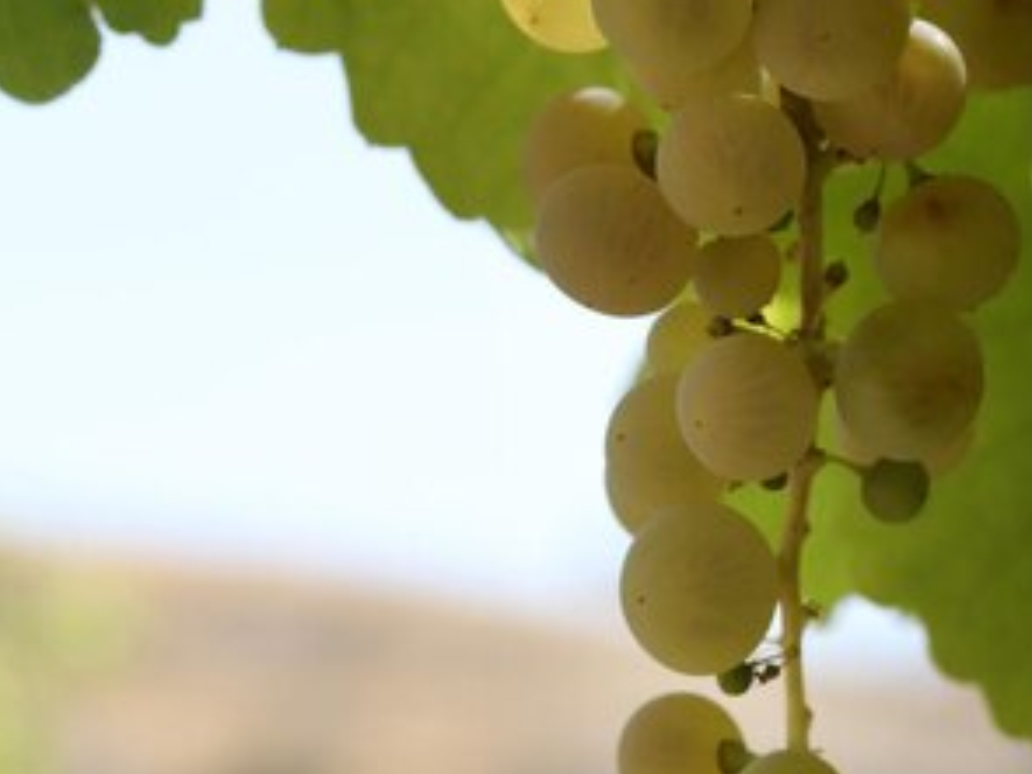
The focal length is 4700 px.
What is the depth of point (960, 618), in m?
0.549
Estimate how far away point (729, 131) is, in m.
0.436
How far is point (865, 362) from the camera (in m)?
0.442
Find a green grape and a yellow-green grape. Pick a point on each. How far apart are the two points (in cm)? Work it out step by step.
Green grape: at (907, 379), depth ≈ 44.0 cm
Yellow-green grape: at (673, 5), depth ≈ 43.4 cm
Offset in the image plane ≈ 4.1 cm
Depth offset = 44.0 − 43.4 = 0.6 cm
Distance = √(offset in the image plane² + depth offset²) = √(4.1² + 0.6²) = 4.1 cm
